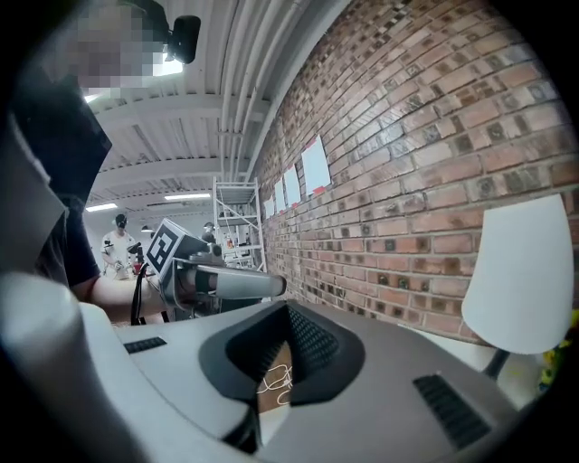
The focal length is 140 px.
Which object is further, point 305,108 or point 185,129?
point 185,129

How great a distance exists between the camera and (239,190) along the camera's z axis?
1.896m

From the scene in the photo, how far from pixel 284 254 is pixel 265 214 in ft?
2.182

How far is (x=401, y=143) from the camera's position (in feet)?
1.038

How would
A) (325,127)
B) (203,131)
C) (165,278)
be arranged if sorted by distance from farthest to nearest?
1. (203,131)
2. (325,127)
3. (165,278)

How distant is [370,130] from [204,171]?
319.2 centimetres

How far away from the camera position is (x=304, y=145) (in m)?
0.807

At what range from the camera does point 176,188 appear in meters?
3.174

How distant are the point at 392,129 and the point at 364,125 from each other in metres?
0.127

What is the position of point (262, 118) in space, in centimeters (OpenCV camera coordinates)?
(-33.9, -146.6, 151.3)

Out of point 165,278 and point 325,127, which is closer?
point 165,278

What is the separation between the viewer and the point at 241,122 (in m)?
1.435

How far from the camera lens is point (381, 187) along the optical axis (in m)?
0.413

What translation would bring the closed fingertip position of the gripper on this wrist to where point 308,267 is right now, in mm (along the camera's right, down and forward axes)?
(140, 206, 784)

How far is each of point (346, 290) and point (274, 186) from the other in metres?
1.136

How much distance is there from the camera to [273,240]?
149.4cm

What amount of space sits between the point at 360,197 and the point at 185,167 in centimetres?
335.9

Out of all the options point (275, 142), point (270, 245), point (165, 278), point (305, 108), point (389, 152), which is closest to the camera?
point (165, 278)

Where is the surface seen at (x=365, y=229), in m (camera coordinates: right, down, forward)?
(0.301, 0.002, 0.493)

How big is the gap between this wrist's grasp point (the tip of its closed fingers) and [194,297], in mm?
111

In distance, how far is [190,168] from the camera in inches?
96.08

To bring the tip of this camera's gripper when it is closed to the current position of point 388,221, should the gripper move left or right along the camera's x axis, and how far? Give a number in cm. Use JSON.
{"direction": "right", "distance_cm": 34.8}

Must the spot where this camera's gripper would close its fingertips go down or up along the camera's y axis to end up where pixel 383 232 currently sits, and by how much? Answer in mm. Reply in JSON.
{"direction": "up", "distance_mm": 39}

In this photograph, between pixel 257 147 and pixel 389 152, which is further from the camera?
pixel 257 147

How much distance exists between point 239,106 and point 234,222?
1.473m

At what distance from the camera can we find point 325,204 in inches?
27.47

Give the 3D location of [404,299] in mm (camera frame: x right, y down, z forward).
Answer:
(391, 238, 343)
